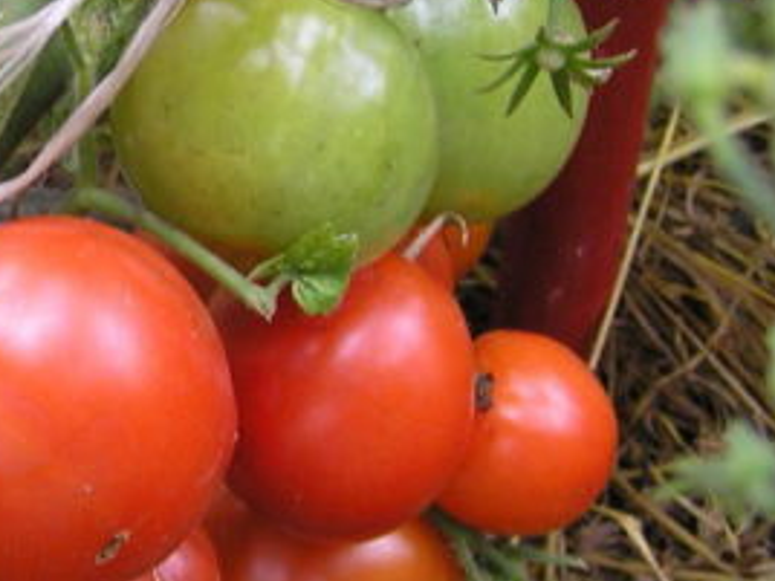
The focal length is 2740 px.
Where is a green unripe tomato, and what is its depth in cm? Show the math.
Position in the image: (279, 117)
Opposite edges: (131, 76), (435, 160)
Size in the image = √((435 - 131)² + (160 - 76)²) = 315 px
Real size ≈ 5.8 cm
Distance from the camera = focal length · real size / size in the image = 2740 · 5.8 / 315 = 50.5 cm
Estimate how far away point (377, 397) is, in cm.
53.0
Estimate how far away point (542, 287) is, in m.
0.715
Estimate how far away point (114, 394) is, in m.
0.460
